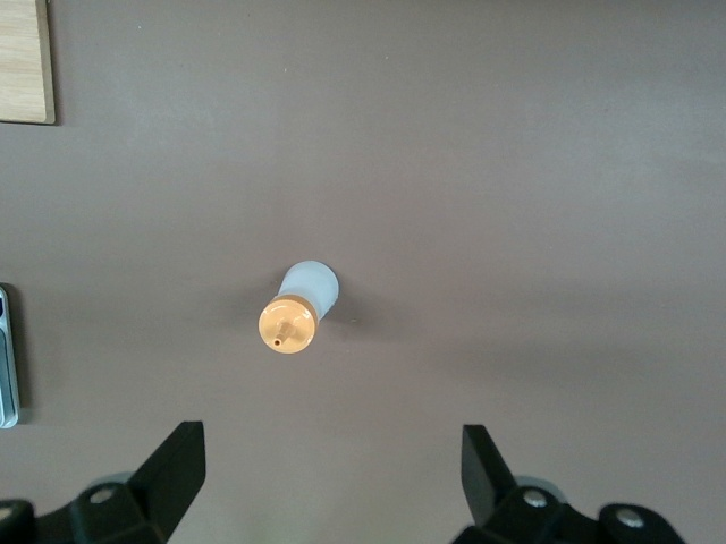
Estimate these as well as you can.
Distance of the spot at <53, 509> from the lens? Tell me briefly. Close to 646 mm.
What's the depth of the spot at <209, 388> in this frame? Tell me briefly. The spot at <209, 388> sits about 599 mm away.
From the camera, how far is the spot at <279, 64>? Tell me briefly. It's roughly 511 mm from the lens.
